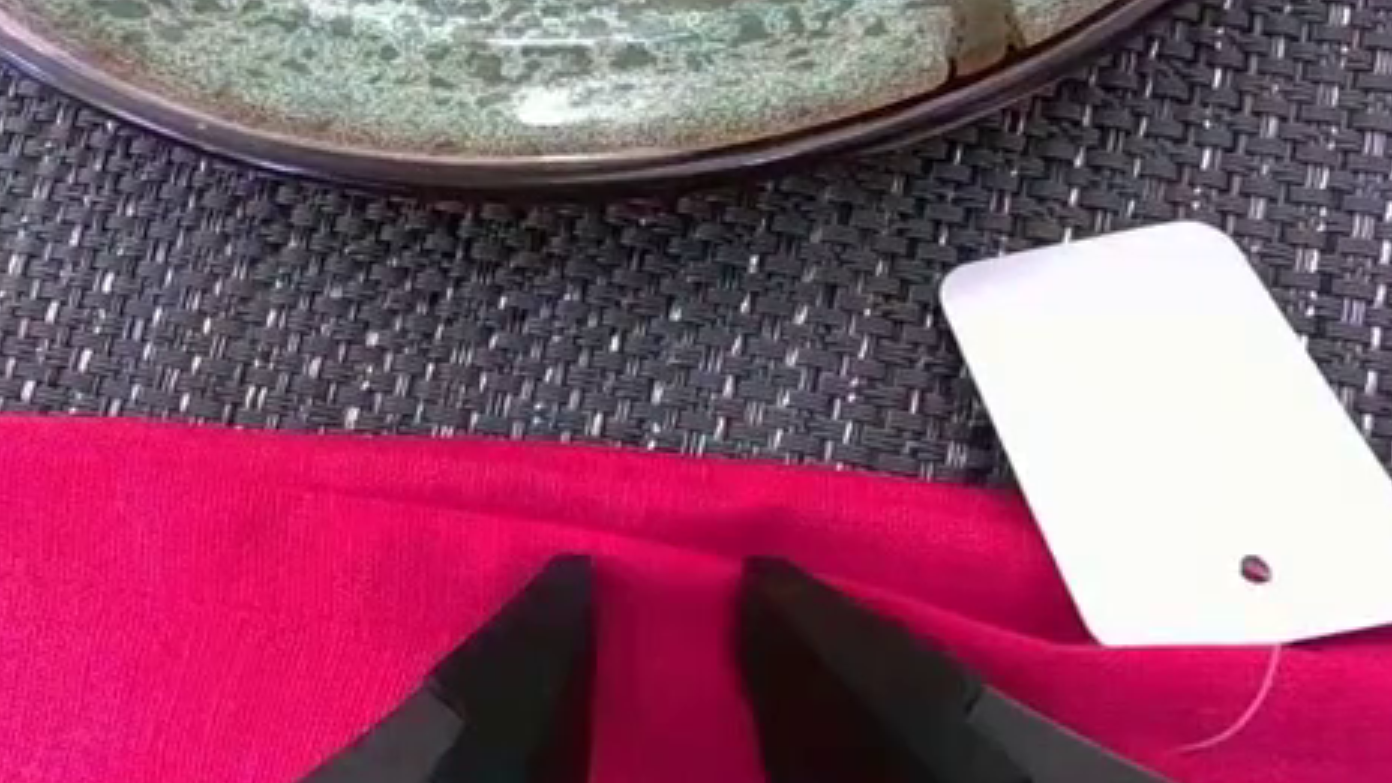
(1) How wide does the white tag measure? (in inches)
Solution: Approx. 1.4 inches.
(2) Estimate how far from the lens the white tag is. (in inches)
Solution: Approx. 4.1 inches.
